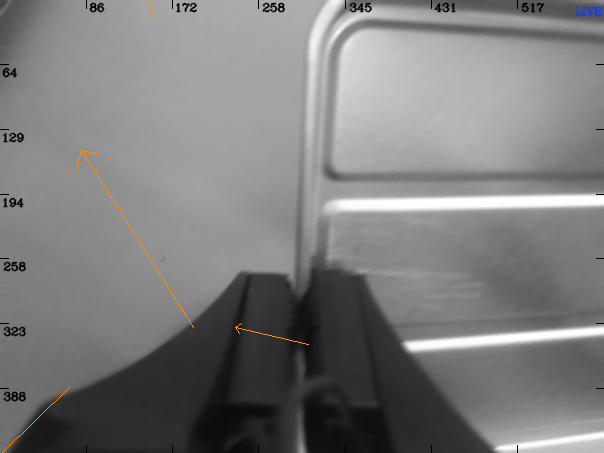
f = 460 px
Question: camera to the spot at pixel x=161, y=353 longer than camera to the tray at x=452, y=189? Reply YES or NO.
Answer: NO

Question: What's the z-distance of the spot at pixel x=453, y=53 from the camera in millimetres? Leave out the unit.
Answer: 128

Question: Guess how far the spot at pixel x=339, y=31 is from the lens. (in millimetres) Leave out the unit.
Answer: 116

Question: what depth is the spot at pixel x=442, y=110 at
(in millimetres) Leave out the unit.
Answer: 133

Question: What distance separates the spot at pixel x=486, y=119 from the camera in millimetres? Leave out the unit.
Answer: 135

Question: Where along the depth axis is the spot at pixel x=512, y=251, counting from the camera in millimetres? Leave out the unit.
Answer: 142

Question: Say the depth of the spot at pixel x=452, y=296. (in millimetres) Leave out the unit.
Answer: 143

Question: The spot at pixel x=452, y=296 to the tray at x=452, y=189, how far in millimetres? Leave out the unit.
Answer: 33

